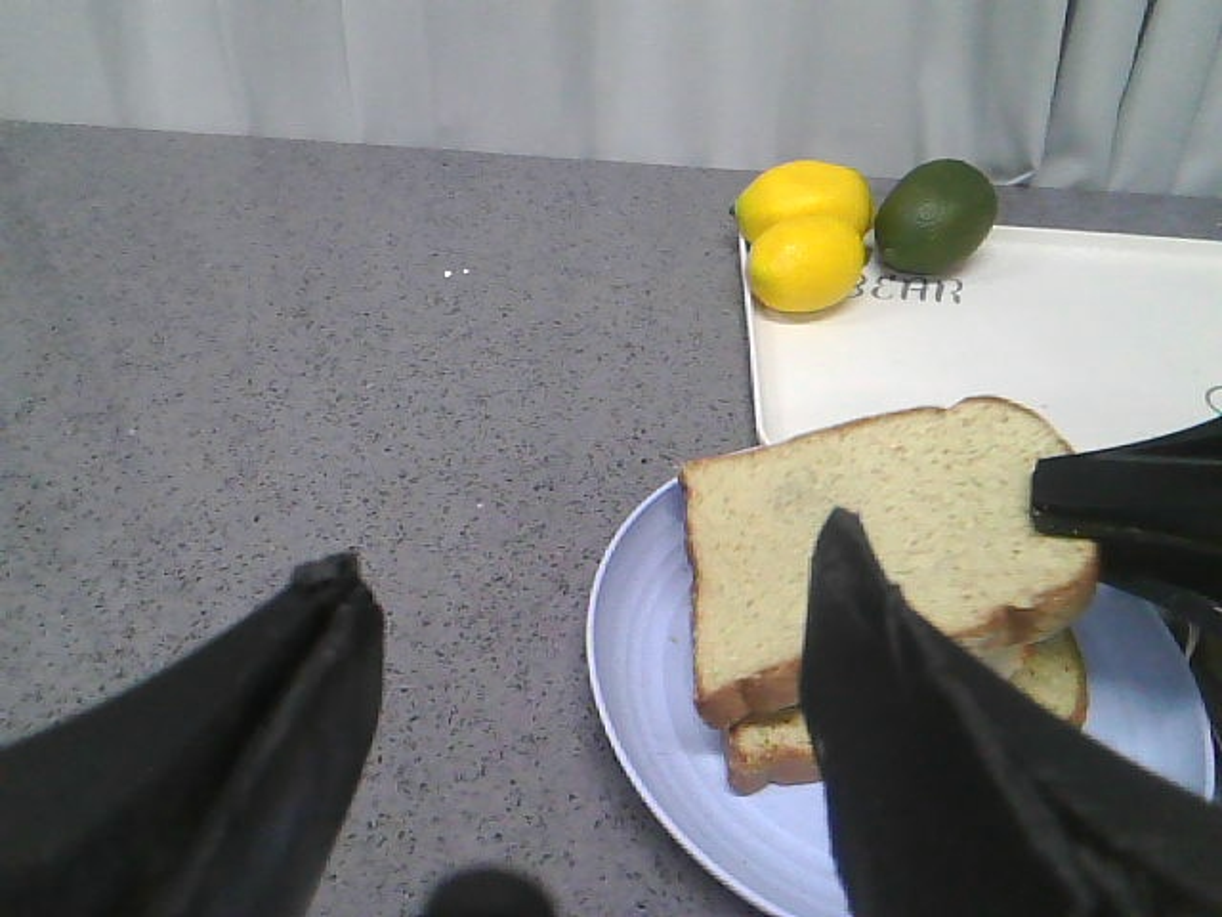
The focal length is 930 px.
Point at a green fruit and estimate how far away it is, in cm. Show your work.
Pixel: (936, 218)
Opposite edges: (895, 267), (974, 169)
Size in pixels = sqrt((974 - 895)^2 + (267 - 169)^2) = 126 px
Real size ≈ 7.5 cm
Depth = focal length * real size / size in pixels = 930 * 7.5 / 126 = 55.4 cm
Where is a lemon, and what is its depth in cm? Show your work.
Pixel: (804, 262)
Opposite edges: (747, 264), (862, 264)
Size in pixels = 862 - 747 = 115 px
Real size ≈ 6.6 cm
Depth = focal length * real size / size in pixels = 930 * 6.6 / 115 = 53.4 cm
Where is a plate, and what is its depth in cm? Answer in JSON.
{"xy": [760, 841], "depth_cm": 31.7}
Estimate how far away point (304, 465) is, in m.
0.45
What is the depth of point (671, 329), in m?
0.56
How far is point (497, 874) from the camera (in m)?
0.31
